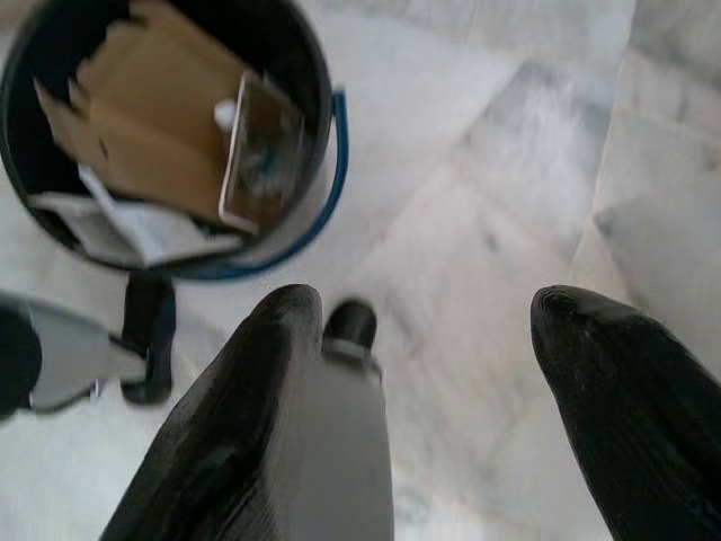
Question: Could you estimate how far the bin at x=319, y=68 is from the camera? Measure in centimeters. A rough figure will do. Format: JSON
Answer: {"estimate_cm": 38}

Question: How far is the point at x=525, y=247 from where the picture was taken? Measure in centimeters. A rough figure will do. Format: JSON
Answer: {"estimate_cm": 65}

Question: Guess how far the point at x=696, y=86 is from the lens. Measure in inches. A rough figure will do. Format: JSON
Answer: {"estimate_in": 25}

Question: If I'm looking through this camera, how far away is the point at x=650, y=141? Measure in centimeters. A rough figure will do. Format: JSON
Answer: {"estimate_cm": 64}

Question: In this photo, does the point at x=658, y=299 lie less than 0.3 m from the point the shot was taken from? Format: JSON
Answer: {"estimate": false}

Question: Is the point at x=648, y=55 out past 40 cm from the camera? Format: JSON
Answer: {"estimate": true}

